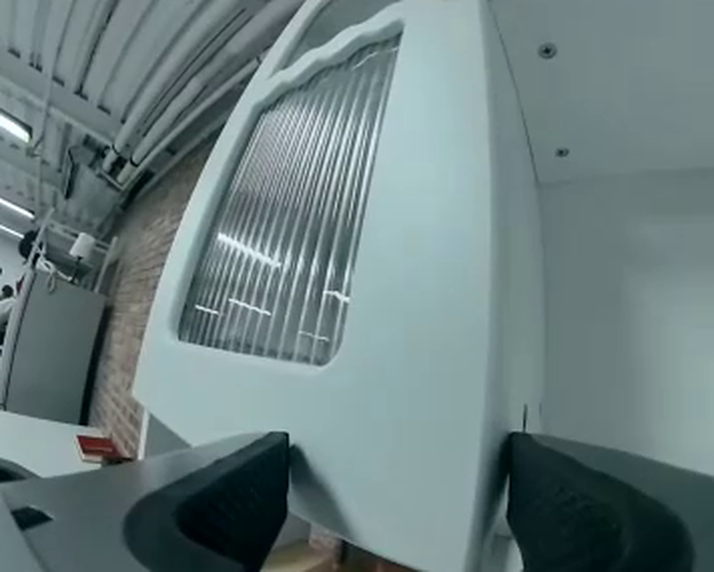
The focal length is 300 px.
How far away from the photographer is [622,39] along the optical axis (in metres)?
0.140

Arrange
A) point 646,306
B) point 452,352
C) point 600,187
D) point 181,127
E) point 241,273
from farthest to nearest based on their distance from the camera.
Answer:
1. point 181,127
2. point 600,187
3. point 646,306
4. point 241,273
5. point 452,352

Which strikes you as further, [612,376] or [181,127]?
[181,127]

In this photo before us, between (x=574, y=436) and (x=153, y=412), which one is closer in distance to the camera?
(x=153, y=412)

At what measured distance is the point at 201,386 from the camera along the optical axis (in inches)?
6.53

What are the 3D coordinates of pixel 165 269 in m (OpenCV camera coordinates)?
(-0.183, -0.015, 0.271)

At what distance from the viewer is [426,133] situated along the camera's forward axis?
123mm

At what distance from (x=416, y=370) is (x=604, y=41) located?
0.924 feet

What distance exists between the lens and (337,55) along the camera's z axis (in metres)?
0.223

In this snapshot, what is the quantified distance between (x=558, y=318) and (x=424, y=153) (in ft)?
0.858

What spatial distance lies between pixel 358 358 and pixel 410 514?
53 mm

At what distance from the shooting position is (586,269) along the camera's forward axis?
27.3cm

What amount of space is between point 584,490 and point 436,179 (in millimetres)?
108

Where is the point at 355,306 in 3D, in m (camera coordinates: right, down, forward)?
(0.000, 0.008, 0.115)

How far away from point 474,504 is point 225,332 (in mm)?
168

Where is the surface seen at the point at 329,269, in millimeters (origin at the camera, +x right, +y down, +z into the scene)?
(-13, -8, 147)

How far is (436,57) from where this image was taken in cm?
14.0

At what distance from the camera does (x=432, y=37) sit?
5.89 inches

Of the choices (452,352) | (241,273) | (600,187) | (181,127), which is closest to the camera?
(452,352)

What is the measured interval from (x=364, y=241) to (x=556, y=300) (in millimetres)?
269

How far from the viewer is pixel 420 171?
11.7 centimetres

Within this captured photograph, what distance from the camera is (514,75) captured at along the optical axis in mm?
207

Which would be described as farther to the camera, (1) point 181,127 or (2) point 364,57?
(1) point 181,127
